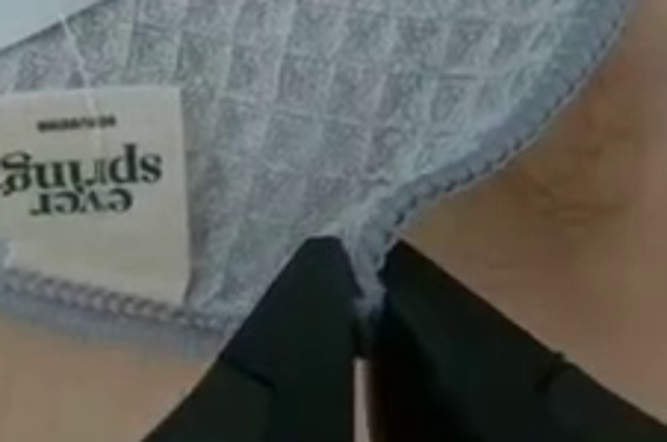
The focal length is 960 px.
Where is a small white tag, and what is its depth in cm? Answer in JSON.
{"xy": [78, 154], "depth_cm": 12.5}
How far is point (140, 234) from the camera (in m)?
0.125
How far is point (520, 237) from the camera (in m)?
0.122
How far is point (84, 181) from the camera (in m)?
0.125
